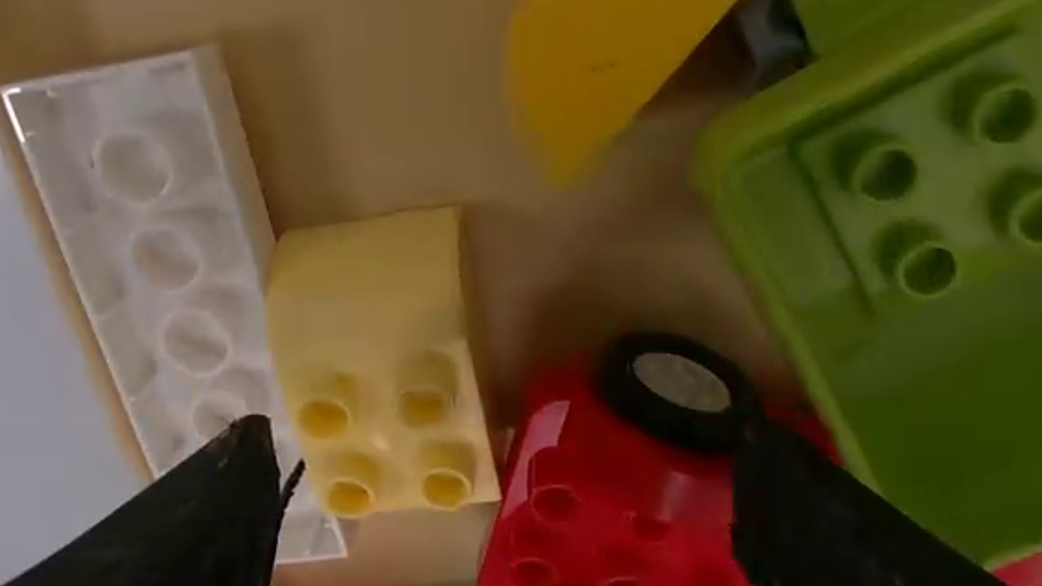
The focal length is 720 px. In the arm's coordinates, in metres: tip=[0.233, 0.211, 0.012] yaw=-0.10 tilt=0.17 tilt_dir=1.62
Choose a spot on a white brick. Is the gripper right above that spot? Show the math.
White brick: pixel (161, 247)
Spot straight below the gripper: (506, 316)
Gap right in the picture ≈ -0.058 m
Gap up in the picture ≈ 0.017 m
Picture right, in the arm's axes = (cos(yaw), sin(yaw)) = (cos(-0.10), sin(-0.10)) = (0.995, -0.100)
Picture up, in the arm's axes = (-sin(yaw), cos(yaw)) = (0.100, 0.995)
Move = gap right × picture right + gap up × picture up = -0.058 × (0.995, -0.100) + 0.017 × (0.100, 0.995) = (-0.056, 0.023) m
Goal = tip + move = (0.233, 0.211) + (-0.056, 0.023) = (0.177, 0.234) m
Length of the move = √((-0.056)² + 0.023²) = 0.061 m
Lined up (within 0.02 m)? 0.061 ≥ 0.02, so no
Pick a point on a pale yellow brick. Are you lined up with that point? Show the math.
Pale yellow brick: pixel (376, 321)
Spot straight below the gripper: (506, 316)
Gap right in the picture ≈ -0.020 m
Gap up in the picture ≈ 0.008 m
Picture right, in the arm's axes = (cos(yaw), sin(yaw)) = (cos(-0.10), sin(-0.10)) = (0.995, -0.100)
Picture up, in the arm's axes = (-sin(yaw), cos(yaw)) = (0.100, 0.995)
Move = gap right × picture right + gap up × picture up = -0.020 × (0.995, -0.100) + 0.008 × (0.100, 0.995) = (-0.019, 0.010) m
Goal = tip + move = (0.233, 0.211) + (-0.019, 0.010) = (0.214, 0.221) m
Length of the move = √((-0.019)² + 0.010²) = 0.021 m
Lined up (within 0.02 m)? 0.021 ≥ 0.02, so no
